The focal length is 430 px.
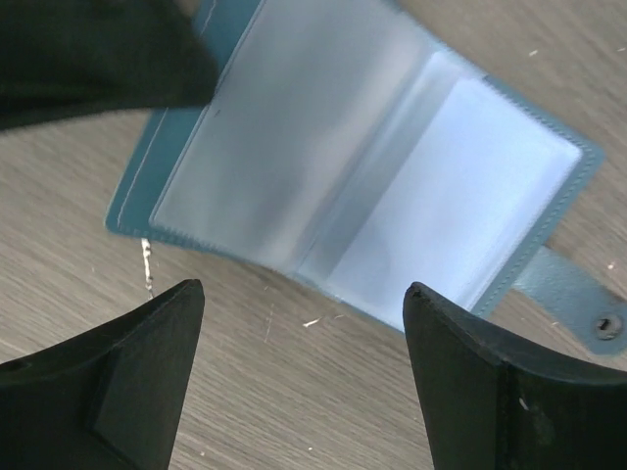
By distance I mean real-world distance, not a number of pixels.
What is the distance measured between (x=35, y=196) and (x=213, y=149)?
7.8 cm

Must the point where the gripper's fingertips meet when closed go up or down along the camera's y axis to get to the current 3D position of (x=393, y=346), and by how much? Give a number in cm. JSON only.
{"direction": "down", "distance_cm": 3.1}

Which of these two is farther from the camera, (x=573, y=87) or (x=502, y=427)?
(x=573, y=87)

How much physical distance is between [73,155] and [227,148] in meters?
0.063

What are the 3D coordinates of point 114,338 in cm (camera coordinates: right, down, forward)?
(-4.4, 2.3, 9.1)

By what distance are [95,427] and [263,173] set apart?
3.79 inches

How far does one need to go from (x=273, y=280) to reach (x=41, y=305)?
99 mm

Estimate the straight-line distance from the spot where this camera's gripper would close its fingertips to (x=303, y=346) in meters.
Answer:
0.050

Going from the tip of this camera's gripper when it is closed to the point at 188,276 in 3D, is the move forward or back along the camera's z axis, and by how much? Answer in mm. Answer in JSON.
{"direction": "forward", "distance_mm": 26}

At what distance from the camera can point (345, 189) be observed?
6.34 inches

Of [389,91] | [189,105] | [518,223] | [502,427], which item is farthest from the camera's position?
[518,223]

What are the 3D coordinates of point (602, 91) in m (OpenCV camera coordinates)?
(0.109, -0.054, 0.160)

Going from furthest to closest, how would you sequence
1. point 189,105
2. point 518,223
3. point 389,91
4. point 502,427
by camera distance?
point 518,223, point 389,91, point 189,105, point 502,427

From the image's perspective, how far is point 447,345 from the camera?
0.104 metres

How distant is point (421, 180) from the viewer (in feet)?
0.530

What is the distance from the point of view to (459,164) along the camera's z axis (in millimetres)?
161

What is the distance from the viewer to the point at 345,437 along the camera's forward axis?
20.9cm

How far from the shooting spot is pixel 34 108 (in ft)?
0.279

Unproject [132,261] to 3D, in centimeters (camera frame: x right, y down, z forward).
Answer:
(-7.4, 1.1, 17.1)

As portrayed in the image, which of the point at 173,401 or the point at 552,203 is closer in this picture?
the point at 173,401

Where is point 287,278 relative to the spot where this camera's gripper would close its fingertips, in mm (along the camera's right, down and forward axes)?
(-6, -2, 28)

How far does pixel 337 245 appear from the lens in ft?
0.554

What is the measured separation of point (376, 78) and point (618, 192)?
0.113 metres

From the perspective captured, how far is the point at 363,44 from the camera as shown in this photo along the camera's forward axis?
0.139 m

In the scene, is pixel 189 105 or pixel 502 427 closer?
pixel 502 427

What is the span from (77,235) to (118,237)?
0.016 metres

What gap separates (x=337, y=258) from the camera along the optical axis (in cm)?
17.1
